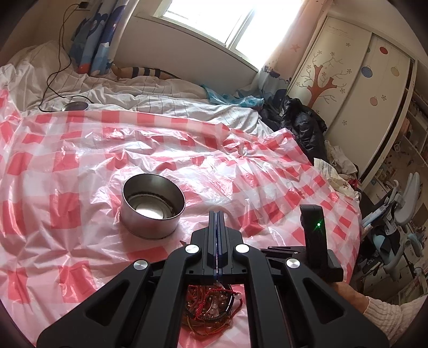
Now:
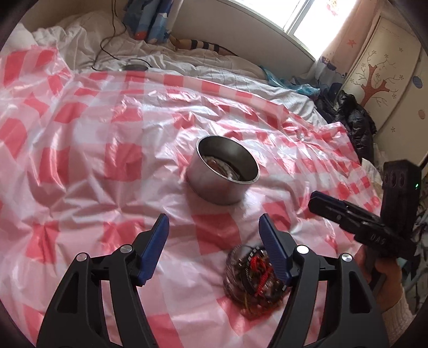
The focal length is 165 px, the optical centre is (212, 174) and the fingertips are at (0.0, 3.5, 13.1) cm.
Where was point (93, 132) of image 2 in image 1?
[38, 183]
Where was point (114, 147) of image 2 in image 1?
[55, 197]
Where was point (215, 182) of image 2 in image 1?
[142, 221]
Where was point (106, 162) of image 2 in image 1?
[51, 212]
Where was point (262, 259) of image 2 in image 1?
[196, 286]
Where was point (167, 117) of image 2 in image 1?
[100, 159]
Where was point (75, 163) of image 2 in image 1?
[28, 215]
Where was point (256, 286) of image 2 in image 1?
[196, 311]
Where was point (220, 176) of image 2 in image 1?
[144, 216]
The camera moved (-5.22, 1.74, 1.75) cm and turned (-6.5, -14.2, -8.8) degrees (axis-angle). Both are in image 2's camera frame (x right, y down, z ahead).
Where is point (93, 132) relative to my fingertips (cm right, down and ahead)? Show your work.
Same point in image 1: (38, 183)
Lens distortion: too large to triangulate
Depth ~ 18.7 cm
Right of the camera ~ -17.2 cm
Down from the camera ~ -6.1 cm
Offset = (right, down, depth) - fingertips = (-17.2, -6.1, 18.7) - (0.0, 3.5, 13.1) = (-17.2, -9.6, 5.6) cm
Would closing now pinch that exact spot? no
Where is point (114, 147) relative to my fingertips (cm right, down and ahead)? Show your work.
Same point in image 1: (55, 197)
Lens distortion: too large to triangulate
Depth ~ 19.1 cm
Right of the camera ~ -13.2 cm
Down from the camera ~ -3.6 cm
Offset = (right, down, depth) - fingertips = (-13.2, -3.6, 19.1) - (0.0, 3.5, 13.1) = (-13.2, -7.1, 6.0) cm
Would closing now pinch that exact spot? no
